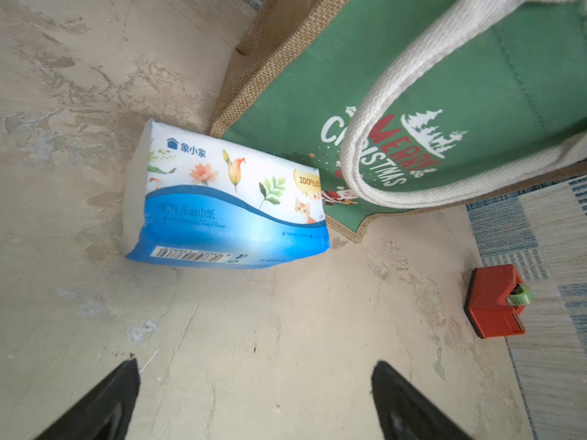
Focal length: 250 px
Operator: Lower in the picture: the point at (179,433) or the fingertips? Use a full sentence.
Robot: In the picture, the point at (179,433) appears lower than the fingertips.
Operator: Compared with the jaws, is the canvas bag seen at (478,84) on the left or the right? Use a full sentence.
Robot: To grasp the canvas bag seen at (478,84), the jaws have to slide right.
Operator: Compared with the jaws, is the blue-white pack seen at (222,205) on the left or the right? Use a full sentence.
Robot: To grasp the blue-white pack seen at (222,205), the jaws have to slide left.
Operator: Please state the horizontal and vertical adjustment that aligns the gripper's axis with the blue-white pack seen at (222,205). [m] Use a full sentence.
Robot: The sideways and vertical offset from the gripper's axis to the blue-white pack seen at (222,205) is 0.021 metres left and 0.028 metres up.
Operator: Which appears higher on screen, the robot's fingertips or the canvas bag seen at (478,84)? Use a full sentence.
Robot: In the image, the canvas bag seen at (478,84) appears higher than the robot's fingertips.
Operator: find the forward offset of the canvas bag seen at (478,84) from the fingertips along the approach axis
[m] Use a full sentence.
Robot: Measured along the approach axis, the fingertips are short of the canvas bag seen at (478,84) by 0.097 metres.
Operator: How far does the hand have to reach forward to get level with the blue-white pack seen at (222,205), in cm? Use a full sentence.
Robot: The approach depth from the fingertips to the blue-white pack seen at (222,205) is about 6.7 centimetres.
